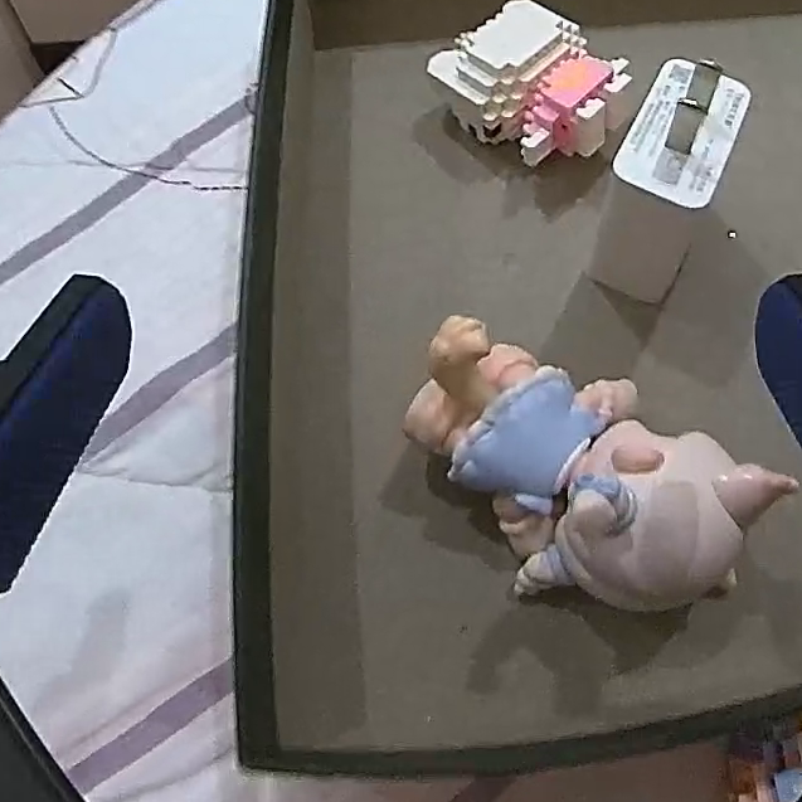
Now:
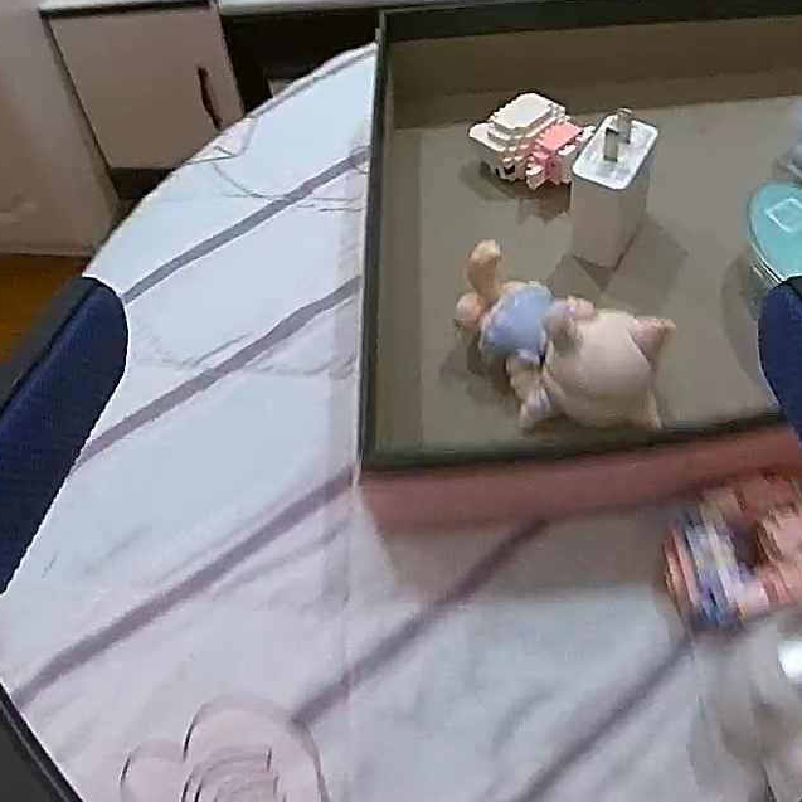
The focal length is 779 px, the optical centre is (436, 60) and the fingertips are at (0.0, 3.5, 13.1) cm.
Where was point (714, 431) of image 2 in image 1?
out of view
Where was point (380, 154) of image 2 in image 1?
[279, 103]
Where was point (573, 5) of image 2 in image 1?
out of view
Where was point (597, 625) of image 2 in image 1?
out of view
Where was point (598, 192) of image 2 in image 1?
[656, 206]
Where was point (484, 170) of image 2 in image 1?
[451, 126]
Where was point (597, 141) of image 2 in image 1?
[655, 113]
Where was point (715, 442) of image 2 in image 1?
out of view
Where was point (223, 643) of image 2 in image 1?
out of view
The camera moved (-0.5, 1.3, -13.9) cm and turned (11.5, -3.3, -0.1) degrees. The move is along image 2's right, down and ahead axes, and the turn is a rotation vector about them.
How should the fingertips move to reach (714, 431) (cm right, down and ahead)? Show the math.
Match in image 1: out of view, so can't triangulate
Depth ≈ 19.6 cm
Right of the camera ≈ 8.0 cm
Down from the camera ≈ 10.7 cm
Offset = (right, down, depth) − fingertips = (8.0, 10.7, 19.6) − (0.0, 3.5, 13.1) = (8.0, 7.2, 6.5) cm
Between the fingers? no
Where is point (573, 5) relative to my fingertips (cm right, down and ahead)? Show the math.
Match in image 1: out of view, so can't triangulate
Depth ≈ 38.3 cm
Right of the camera = (x − centre x) × depth / focal length = (573 − 436) × 38.3 / 779 = 6.7 cm
Down from the camera = (y − centre y) × depth / focal length = (5 − 60) × 38.3 / 779 = -2.7 cm
Offset = (right, down, depth) − fingertips = (6.7, -2.7, 38.3) − (0.0, 3.5, 13.1) = (6.7, -6.2, 25.2) cm
Between the fingers? no
